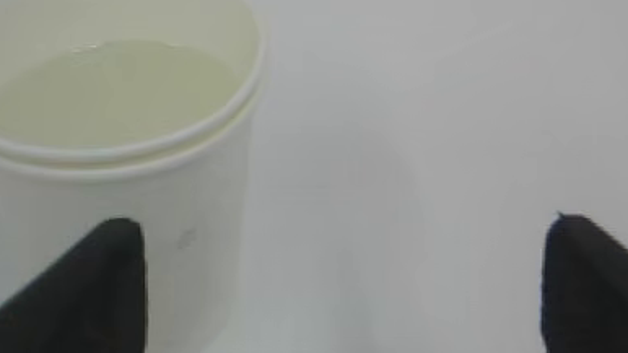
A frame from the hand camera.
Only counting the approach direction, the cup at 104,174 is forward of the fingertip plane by 37 mm.
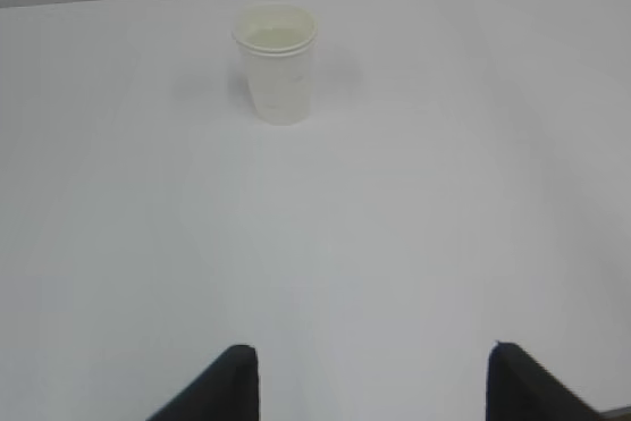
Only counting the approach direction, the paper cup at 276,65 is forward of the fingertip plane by 393 mm.
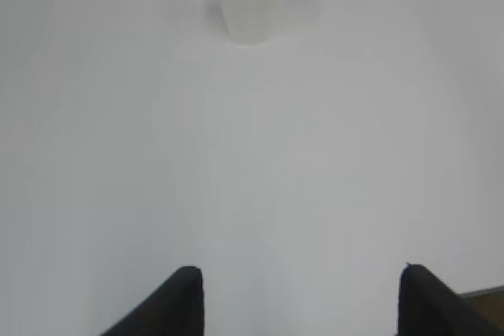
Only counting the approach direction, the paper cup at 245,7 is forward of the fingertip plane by 403 mm.
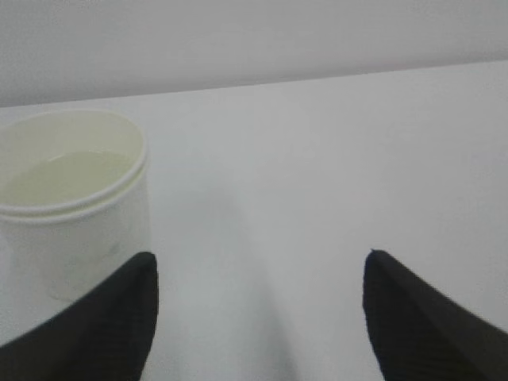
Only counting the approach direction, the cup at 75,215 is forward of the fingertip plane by 30 mm.
